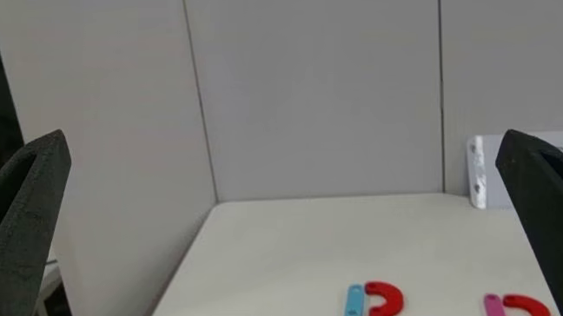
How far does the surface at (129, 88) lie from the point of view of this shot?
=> 763 mm.
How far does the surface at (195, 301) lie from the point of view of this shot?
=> 741 mm.
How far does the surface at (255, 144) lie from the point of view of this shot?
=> 985 mm.
